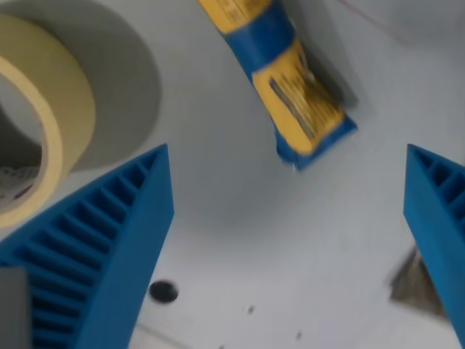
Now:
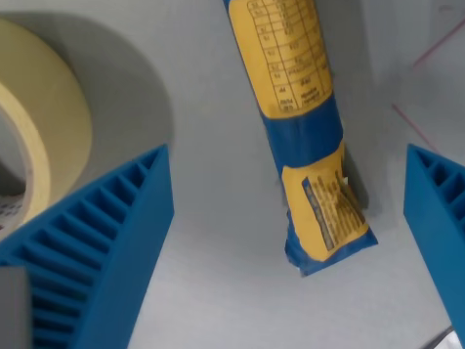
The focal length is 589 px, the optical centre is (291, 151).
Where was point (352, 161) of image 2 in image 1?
[318, 61]
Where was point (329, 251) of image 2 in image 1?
[312, 142]
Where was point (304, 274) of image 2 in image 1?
[298, 168]
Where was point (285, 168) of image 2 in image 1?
[253, 74]
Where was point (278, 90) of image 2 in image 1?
[223, 4]
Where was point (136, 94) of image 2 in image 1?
[118, 48]
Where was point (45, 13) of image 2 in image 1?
out of view
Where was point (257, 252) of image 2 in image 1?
[261, 166]
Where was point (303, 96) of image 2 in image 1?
[245, 4]
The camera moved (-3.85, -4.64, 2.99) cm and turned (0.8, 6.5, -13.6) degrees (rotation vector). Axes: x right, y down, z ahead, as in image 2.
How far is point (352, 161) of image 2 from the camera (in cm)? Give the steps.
In image 1: (318, 61)
Lens distortion: small
With the camera's turn undone = (318, 61) rotated by (-0.8, -6.5, 13.6) degrees = (271, 70)
Disparity in y = 70 - 161 = -91 px
Pixels from centre = 70 - 151 = -81 px
Depth = (focal length × move down - pixels from centre × move ahead) / disparity = (589 × (-4.64) - (-81) × 2.99) / (-91) = (-2732.96 - (-242.19)) / (-91) = -2490.77 / (-91) = 27.4 cm
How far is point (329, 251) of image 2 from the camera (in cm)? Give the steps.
In image 1: (312, 142)
Lens distortion: small
With the camera's turn undone = (312, 142) rotated by (-0.8, -6.5, 13.6) degrees = (246, 147)
Disparity in y = 147 - 251 = -104 px
Pixels from centre = 147 - 151 = -4 px
Depth = (focal length × move down - pixels from centre × move ahead) / disparity = (589 × (-4.64) - (-4) × 2.99) / (-104) = (-2732.96 - (-11.96)) / (-104) = -2721 / (-104) = 26.2 cm
